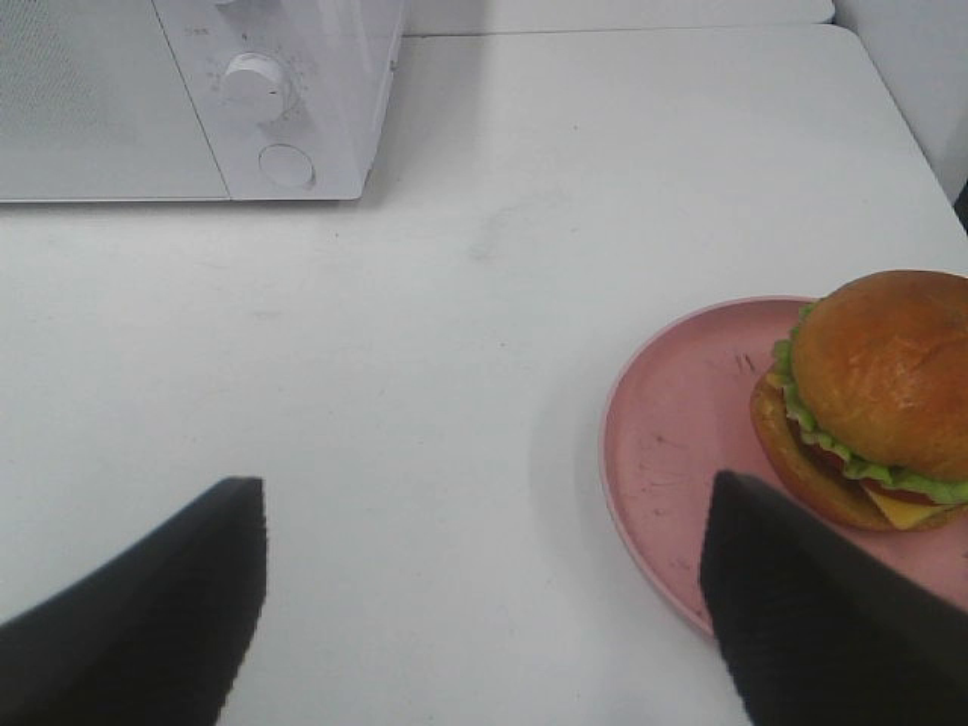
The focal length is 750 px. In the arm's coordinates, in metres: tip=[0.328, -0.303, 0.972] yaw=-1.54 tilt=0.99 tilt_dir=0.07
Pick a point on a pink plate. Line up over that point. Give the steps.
Pink plate: at (681, 437)
Where the gripper would land: below the picture
Offset right in the picture ≈ 0.097 m
Offset up in the picture ≈ 0.142 m
Picture right, in the arm's axes = (cos(yaw), sin(yaw)) = (cos(-1.54), sin(-1.54)) = (0.031, -1.000)
Picture up, in the arm's axes = (-sin(yaw), cos(yaw)) = (1.000, 0.031)
Move = offset right × picture right + offset up × picture up = 0.097 × (0.031, -1.000) + 0.142 × (1.000, 0.031) = (0.145, -0.093) m
Goal = tip + move = (0.328, -0.303) + (0.145, -0.093) = (0.473, -0.396) m
Distance to move = √(0.145² + (-0.093)²) = 0.172 m
Lined up to begin with (within 0.02 m)? 0.172 ≥ 0.02, so no
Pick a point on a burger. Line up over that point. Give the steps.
Burger: at (879, 397)
Where the gripper would land: below the picture
Offset right in the picture ≈ 0.162 m
Offset up in the picture ≈ 0.118 m
Picture right, in the arm's axes = (cos(yaw), sin(yaw)) = (cos(-1.54), sin(-1.54)) = (0.031, -1.000)
Picture up, in the arm's axes = (-sin(yaw), cos(yaw)) = (1.000, 0.031)
Move = offset right × picture right + offset up × picture up = 0.162 × (0.031, -1.000) + 0.118 × (1.000, 0.031) = (0.123, -0.158) m
Goal = tip + move = (0.328, -0.303) + (0.123, -0.158) = (0.451, -0.461) m
Distance to move = √(0.123² + (-0.158)²) = 0.200 m
Lined up to begin with (within 0.02 m)? 0.200 ≥ 0.02, so no
